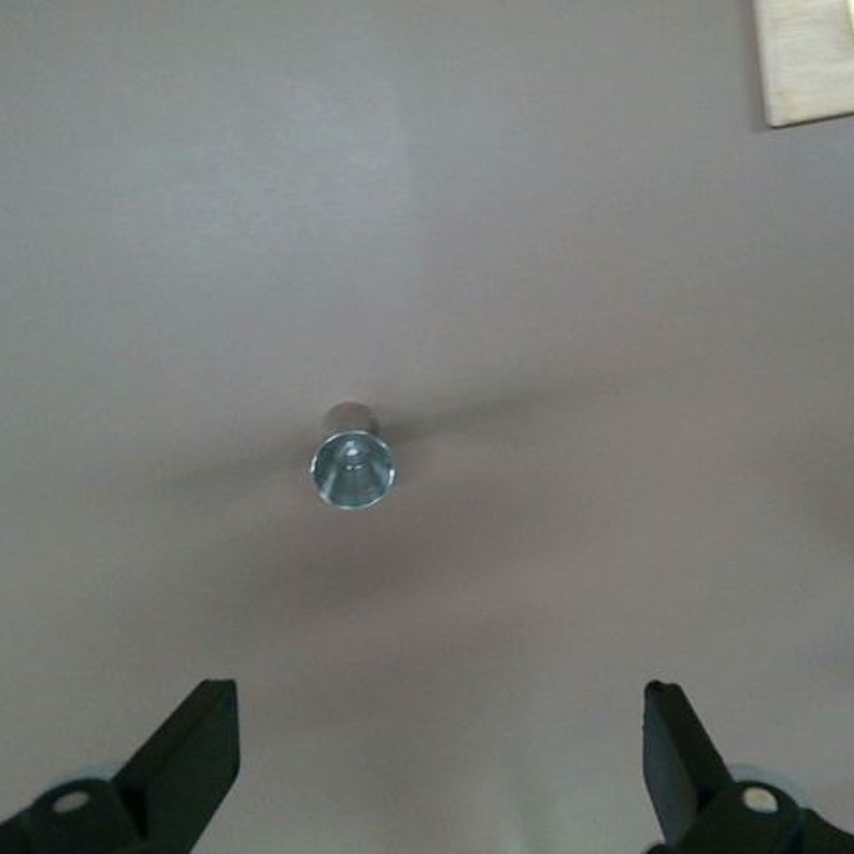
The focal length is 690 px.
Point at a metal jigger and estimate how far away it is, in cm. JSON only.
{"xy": [353, 463], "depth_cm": 40.9}
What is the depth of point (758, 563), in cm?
61.3
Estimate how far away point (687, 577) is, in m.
0.601
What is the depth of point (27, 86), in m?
0.425
